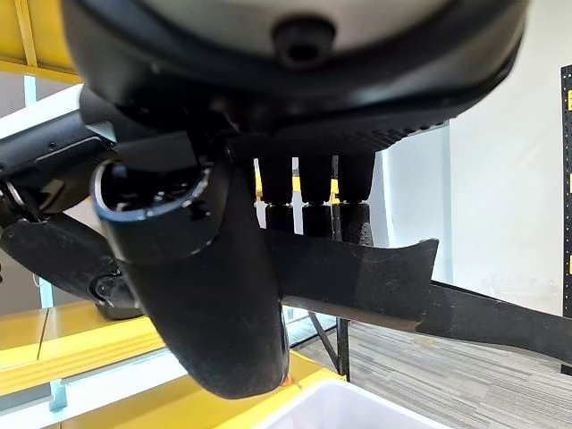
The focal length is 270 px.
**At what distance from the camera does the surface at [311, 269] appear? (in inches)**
3.6

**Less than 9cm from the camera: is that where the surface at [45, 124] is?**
No

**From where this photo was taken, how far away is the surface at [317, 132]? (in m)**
0.062

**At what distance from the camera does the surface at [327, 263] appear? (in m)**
0.092

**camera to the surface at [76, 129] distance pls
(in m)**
0.154

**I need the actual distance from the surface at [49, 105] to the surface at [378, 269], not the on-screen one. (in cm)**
20.2

